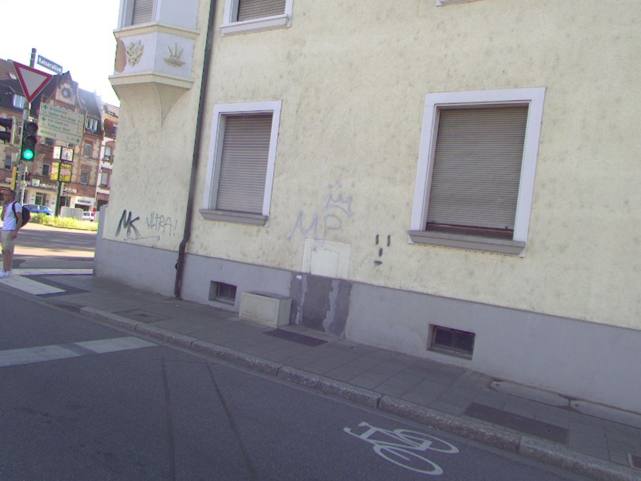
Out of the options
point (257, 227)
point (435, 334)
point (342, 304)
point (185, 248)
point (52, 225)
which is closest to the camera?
point (435, 334)

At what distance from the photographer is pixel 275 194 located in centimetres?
808

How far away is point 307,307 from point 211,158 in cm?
332

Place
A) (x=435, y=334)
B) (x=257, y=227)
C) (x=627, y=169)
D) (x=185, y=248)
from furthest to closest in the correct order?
(x=185, y=248) > (x=257, y=227) > (x=435, y=334) > (x=627, y=169)

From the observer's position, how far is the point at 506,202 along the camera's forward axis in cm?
650

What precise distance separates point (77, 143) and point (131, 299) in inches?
180

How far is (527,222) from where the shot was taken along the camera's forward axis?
6.21m

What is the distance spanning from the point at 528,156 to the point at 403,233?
74.8 inches

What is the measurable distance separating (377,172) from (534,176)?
6.95 ft

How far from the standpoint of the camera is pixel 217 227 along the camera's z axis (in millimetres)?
8641

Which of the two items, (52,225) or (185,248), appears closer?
(185,248)

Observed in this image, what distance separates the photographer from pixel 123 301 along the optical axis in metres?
8.04

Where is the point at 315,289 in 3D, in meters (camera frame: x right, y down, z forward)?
(-0.09, 0.74, 7.53)

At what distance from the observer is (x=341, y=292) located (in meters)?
7.30

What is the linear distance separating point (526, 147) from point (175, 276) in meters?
6.31

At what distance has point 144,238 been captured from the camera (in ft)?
31.4

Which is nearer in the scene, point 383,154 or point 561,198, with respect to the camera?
point 561,198

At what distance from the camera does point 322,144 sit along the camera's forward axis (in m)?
7.69

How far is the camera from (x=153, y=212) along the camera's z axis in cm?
946

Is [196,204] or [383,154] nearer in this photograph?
[383,154]

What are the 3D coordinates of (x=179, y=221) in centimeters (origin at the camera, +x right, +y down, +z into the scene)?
(-274, -34, 911)

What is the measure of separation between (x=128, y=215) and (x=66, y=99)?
59.4m

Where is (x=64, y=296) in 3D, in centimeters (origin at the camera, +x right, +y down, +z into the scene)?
(-448, 94, 812)
